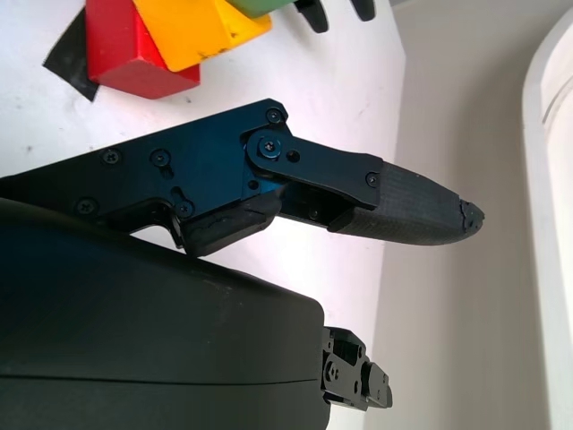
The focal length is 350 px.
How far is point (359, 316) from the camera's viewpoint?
63.7 centimetres

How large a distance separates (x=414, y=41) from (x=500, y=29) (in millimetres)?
308

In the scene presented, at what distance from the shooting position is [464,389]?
2.591 ft

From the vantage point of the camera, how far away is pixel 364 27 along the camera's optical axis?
67.1 cm

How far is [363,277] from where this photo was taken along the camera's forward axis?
25.97 inches

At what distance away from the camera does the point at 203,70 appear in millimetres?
296

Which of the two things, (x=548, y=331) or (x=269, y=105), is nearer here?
(x=269, y=105)

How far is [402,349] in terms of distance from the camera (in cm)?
88.3

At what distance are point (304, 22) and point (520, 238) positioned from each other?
0.771 metres

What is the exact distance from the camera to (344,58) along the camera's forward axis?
0.576 metres

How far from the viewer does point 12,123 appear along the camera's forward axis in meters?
0.176

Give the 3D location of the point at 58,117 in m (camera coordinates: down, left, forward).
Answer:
(-0.055, 0.132, 0.195)

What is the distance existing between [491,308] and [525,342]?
97 mm

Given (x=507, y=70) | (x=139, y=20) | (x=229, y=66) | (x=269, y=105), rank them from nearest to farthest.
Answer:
(x=269, y=105) → (x=139, y=20) → (x=229, y=66) → (x=507, y=70)

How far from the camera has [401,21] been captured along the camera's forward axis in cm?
154.8

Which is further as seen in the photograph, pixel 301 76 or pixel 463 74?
pixel 463 74

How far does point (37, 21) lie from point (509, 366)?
0.958 meters

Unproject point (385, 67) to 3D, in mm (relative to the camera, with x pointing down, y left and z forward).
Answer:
(-335, -207, 792)

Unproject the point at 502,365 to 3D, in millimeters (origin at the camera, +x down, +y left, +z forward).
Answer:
(335, -466, 779)

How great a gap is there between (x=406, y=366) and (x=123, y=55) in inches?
35.18

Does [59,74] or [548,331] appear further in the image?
[548,331]

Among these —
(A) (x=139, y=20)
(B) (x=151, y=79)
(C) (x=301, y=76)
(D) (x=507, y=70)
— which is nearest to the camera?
(A) (x=139, y=20)

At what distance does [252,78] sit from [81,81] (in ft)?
0.601
